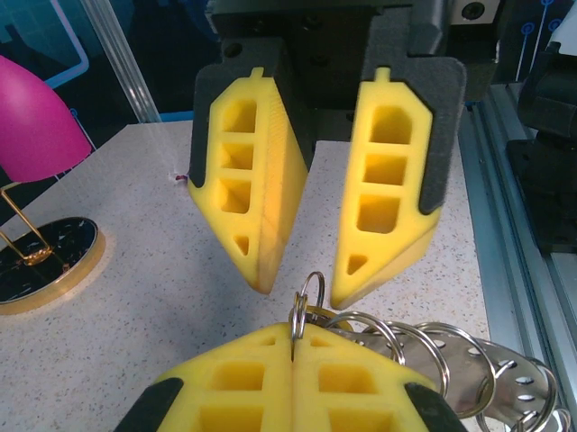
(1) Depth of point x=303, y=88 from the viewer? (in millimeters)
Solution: It's roughly 132 mm from the lens.
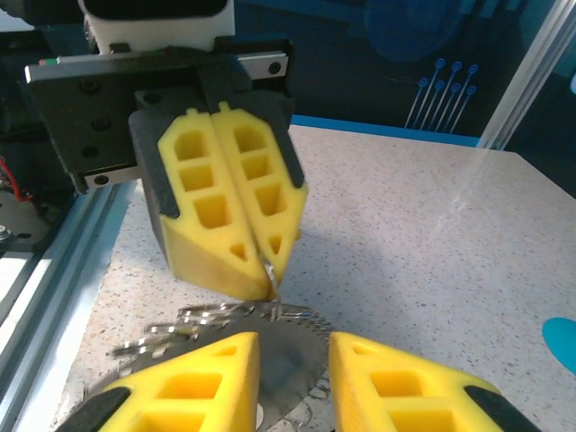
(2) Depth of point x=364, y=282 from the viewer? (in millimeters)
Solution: It's roughly 355 mm from the lens.
